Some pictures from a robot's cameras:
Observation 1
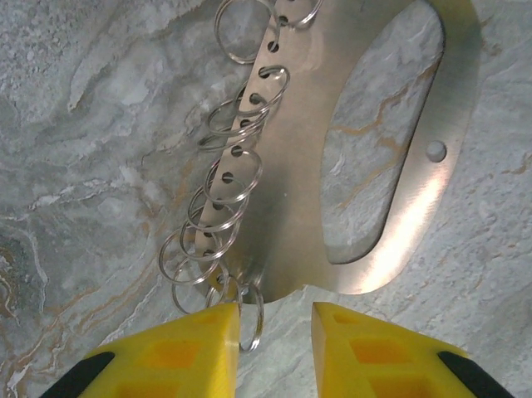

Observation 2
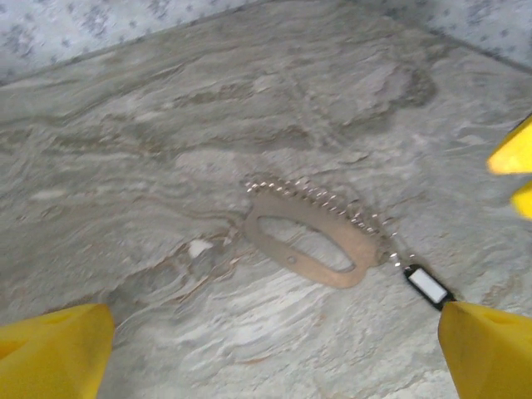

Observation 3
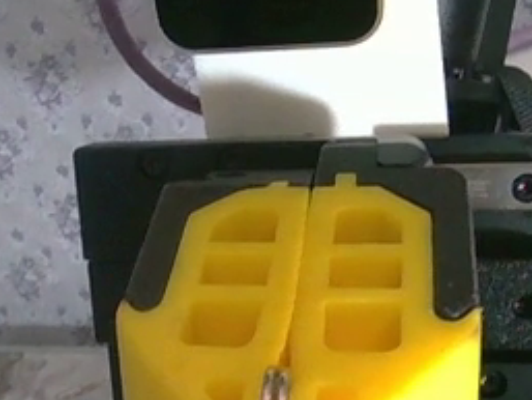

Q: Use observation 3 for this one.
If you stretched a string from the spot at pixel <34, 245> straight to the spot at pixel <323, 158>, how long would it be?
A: About 681 millimetres.
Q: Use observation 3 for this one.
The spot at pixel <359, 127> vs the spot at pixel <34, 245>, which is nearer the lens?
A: The spot at pixel <359, 127>.
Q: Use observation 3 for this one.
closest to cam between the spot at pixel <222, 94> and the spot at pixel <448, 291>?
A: The spot at pixel <448, 291>.
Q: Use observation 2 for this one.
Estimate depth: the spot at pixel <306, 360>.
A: About 246 millimetres.
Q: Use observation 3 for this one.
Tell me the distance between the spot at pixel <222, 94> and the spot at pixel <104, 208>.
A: About 33 millimetres.
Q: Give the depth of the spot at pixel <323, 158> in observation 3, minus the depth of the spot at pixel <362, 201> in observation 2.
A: -199 millimetres.
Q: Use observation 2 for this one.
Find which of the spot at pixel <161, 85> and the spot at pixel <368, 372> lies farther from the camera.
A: The spot at pixel <161, 85>.
